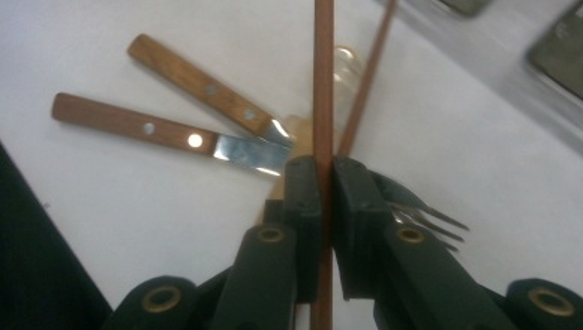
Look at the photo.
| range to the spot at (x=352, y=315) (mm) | 150 |
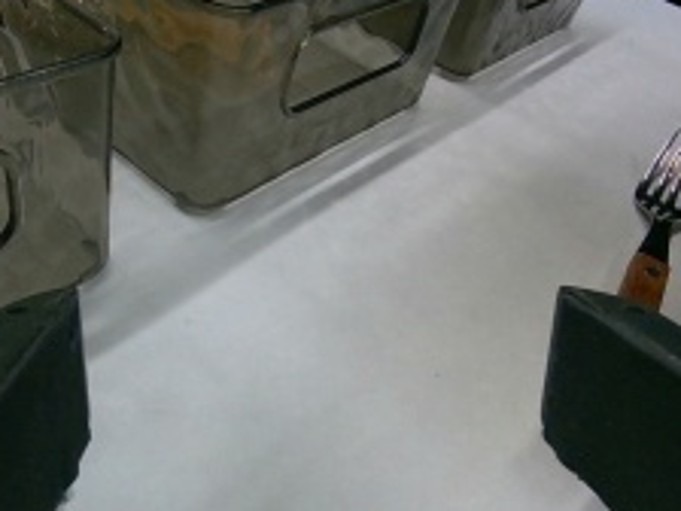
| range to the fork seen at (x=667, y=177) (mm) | 323 |
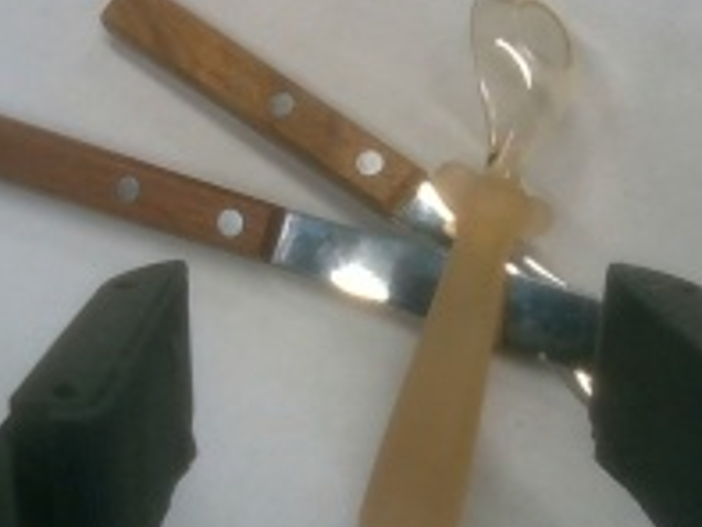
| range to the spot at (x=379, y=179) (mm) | 167 |
